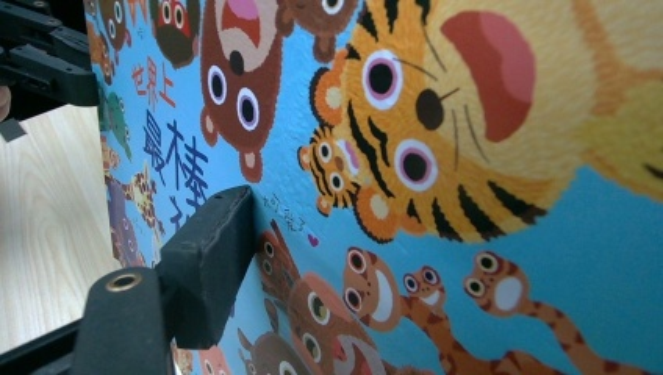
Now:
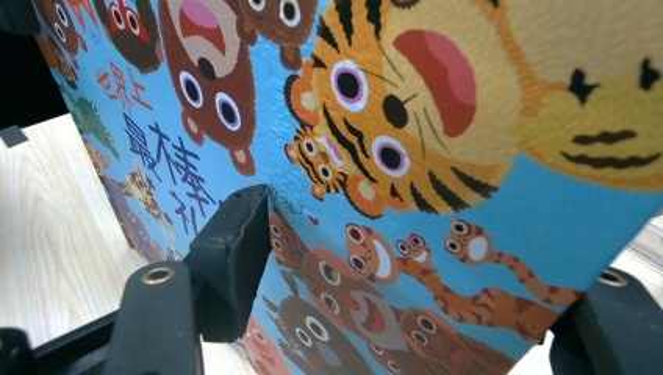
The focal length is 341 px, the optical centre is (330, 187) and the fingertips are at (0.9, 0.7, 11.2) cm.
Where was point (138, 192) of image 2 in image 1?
[139, 196]
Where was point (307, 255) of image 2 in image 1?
[297, 283]
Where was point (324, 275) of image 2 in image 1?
[311, 311]
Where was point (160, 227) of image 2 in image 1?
[151, 236]
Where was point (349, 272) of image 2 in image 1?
[341, 310]
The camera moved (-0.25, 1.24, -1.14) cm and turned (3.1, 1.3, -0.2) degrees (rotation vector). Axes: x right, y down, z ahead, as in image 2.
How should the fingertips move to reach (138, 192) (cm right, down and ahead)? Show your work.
Same point in image 1: (139, 196)
Lens distortion: small
Corrected for the turn = (139, 196) rotated by (-3.1, -1.3, 0.2) degrees = (128, 214)
Shift in y = 214 - 192 = 22 px
Pixels from centre = 214 - 187 = 27 px
Depth = (focal length * move down - pixels from centre * move ahead) / shift = (341 * 1.24 - 27 * (-1.14)) / 22 = (422.84 - (-30.78)) / 22 = 453.62 / 22 = 20.6 cm
Right of the camera = (x - centre x) * depth / focal length = (138 - 330) * 20.6 / 341 = -11.6 cm
Down from the camera = (y - centre y) * depth / focal length = (192 - 187) * 20.6 / 341 = 0.3 cm
From the fingertips = (right, down, depth) - fingertips = (-11.6, 0.3, 20.6) - (0.9, 0.7, 11.2) = (-12.5, -0.4, 9.4) cm
If I closed now, would that point be between the fingertips? no
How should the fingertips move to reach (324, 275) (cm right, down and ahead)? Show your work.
Same point in image 1: (311, 311)
Lens distortion: small
Corrected for the turn = (311, 311) rotated by (-3.1, -1.3, 0.2) degrees = (302, 332)
Shift in y = 332 - 275 = 57 px
Pixels from centre = 332 - 187 = 145 px
Depth = (focal length * move down - pixels from centre * move ahead) / shift = (341 * 1.24 - 145 * (-1.14)) / 57 = (422.84 - (-165.3)) / 57 = 588.14 / 57 = 10.3 cm
Right of the camera = (x - centre x) * depth / focal length = (324 - 330) * 10.3 / 341 = -0.2 cm
Down from the camera = (y - centre y) * depth / focal length = (275 - 187) * 10.3 / 341 = 2.7 cm
From the fingertips = (right, down, depth) - fingertips = (-0.2, 2.7, 10.3) - (0.9, 0.7, 11.2) = (-1.1, 2.0, -0.9) cm
If I closed now, would that point be between the fingertips? maybe
